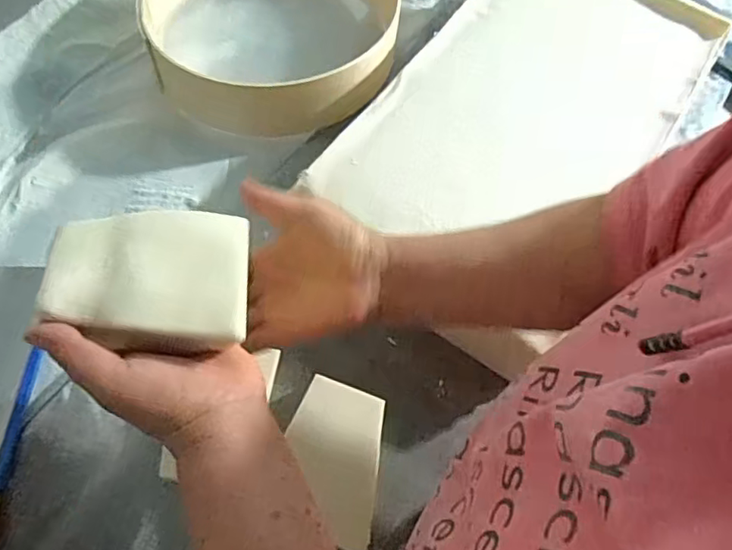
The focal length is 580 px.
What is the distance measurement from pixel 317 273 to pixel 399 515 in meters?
0.213

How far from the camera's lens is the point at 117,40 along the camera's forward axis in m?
0.676

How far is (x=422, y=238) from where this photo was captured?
0.394 meters

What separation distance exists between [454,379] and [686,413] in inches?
13.11

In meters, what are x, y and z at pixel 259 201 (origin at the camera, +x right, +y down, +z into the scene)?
(-0.073, -0.051, 0.391)

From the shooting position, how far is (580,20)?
0.648 meters

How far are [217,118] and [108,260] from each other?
32.4 cm

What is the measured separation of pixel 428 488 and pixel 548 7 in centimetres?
52.0

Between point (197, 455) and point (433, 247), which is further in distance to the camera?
point (433, 247)

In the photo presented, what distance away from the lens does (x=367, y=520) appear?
0.462m

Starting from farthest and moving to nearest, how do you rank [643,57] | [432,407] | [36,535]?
[643,57] > [432,407] > [36,535]

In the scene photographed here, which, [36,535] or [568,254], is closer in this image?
[568,254]

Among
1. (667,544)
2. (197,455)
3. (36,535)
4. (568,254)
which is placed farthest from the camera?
(36,535)

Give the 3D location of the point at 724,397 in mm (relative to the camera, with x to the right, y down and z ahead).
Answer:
(111, 38, 192)

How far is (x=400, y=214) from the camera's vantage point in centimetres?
50.7

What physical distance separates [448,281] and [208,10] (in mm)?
518

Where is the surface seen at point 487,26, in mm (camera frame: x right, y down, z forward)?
(132, -272, 623)

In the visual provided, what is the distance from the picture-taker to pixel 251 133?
612 millimetres

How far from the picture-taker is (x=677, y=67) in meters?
0.631

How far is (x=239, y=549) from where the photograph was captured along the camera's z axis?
0.909 feet

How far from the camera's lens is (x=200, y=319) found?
1.020 ft

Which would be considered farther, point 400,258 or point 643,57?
point 643,57

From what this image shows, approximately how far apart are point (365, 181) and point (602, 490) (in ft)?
1.169
